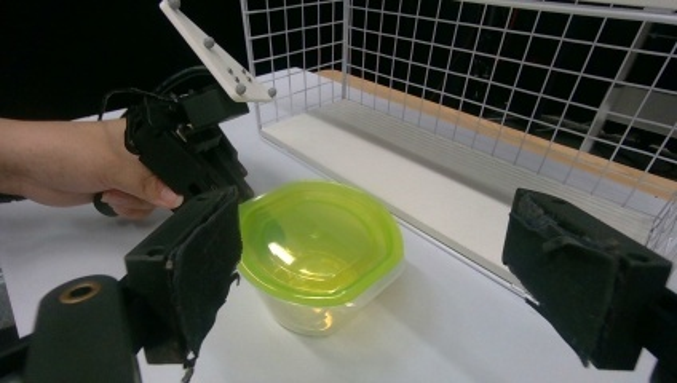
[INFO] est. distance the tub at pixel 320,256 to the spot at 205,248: 14.0 cm.
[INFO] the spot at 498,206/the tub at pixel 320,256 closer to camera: The tub at pixel 320,256.
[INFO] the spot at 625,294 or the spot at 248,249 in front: The spot at 625,294.
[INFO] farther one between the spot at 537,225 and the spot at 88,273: The spot at 88,273.
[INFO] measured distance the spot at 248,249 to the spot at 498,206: 23.5 cm.
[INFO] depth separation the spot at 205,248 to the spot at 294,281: 11.7 cm.
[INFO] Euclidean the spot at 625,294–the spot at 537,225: 2.3 cm.
